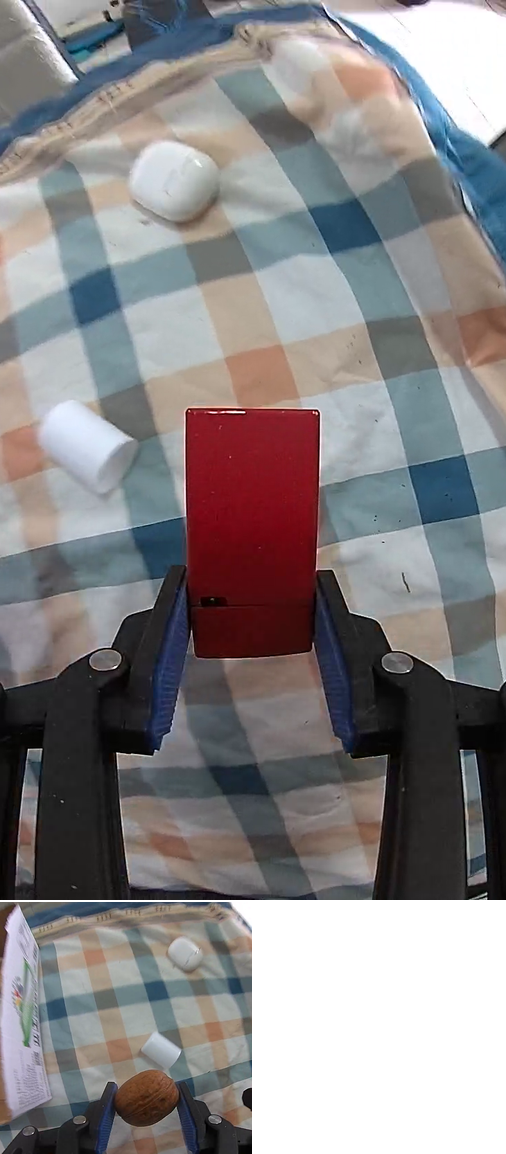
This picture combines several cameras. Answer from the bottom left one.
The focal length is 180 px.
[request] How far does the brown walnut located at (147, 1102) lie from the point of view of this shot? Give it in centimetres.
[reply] 9.3 cm
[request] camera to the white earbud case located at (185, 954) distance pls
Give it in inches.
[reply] 9.5 in
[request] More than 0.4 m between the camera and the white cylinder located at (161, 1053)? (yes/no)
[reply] no
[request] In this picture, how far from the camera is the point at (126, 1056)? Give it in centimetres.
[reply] 23.2 cm
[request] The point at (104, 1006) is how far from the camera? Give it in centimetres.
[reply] 24.3 cm
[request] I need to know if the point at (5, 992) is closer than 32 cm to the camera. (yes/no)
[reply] yes
